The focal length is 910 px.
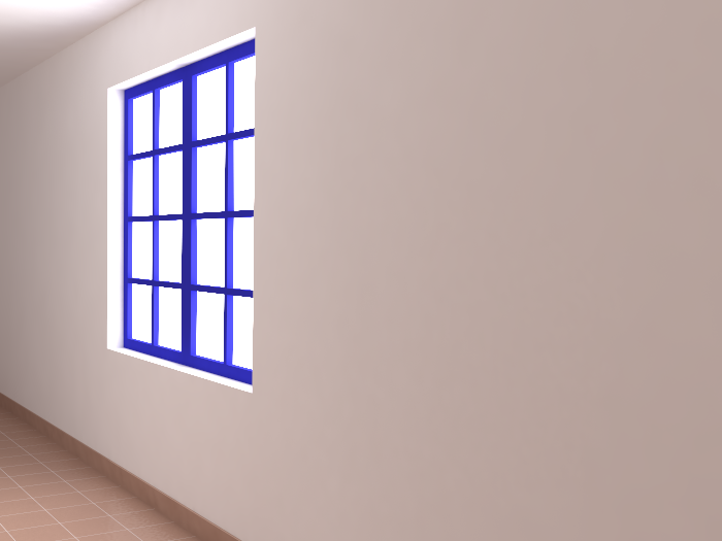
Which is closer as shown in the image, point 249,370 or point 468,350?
point 468,350

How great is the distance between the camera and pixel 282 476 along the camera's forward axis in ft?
11.1

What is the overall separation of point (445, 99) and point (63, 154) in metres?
3.69

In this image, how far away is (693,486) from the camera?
1.96m

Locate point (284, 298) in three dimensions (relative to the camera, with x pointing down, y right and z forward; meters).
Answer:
(0.10, -0.28, 3.37)

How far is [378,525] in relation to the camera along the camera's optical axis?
9.47 feet

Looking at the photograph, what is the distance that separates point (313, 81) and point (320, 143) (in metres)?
0.23

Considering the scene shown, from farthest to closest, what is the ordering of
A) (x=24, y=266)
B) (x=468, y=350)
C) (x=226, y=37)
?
(x=24, y=266) > (x=226, y=37) > (x=468, y=350)

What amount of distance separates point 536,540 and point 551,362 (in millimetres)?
456

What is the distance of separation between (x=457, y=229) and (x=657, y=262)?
2.19ft

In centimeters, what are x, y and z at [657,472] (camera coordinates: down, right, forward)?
(44, 65, 203)

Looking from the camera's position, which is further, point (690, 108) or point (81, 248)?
point (81, 248)

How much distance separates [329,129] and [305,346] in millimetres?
769

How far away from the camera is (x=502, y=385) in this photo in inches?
95.4

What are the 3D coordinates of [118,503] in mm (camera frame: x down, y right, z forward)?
(1158, -1206, 4475)

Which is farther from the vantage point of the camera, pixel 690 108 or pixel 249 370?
pixel 249 370

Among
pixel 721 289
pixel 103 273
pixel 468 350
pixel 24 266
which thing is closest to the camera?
pixel 721 289

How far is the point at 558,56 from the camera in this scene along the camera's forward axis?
2259 millimetres

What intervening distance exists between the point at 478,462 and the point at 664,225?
860mm

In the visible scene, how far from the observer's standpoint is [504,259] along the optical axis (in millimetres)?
2416

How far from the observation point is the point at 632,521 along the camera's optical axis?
6.84ft

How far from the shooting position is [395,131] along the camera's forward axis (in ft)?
9.19

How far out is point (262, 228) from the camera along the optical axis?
3503 millimetres
